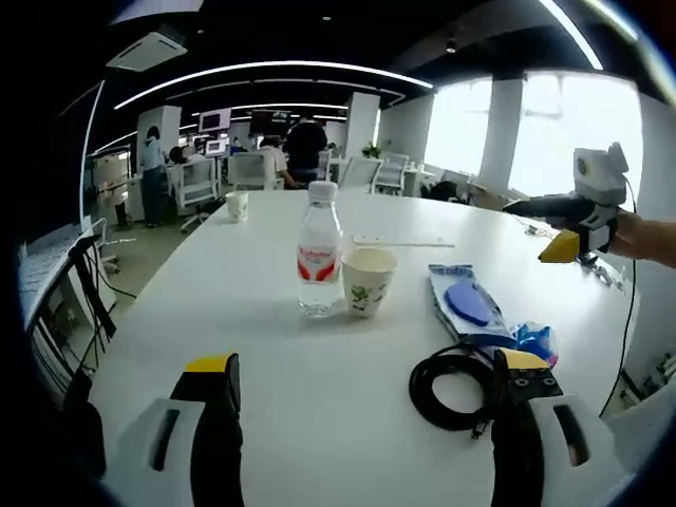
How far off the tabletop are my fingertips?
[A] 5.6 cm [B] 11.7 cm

B

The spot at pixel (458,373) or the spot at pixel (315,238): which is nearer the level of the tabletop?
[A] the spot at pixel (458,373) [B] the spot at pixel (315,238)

A

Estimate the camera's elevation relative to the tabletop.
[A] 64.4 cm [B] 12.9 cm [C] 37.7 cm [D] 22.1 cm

D

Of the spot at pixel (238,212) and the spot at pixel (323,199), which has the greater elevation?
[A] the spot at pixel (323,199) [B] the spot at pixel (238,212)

A

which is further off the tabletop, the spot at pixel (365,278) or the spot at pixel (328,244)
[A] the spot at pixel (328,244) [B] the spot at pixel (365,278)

A

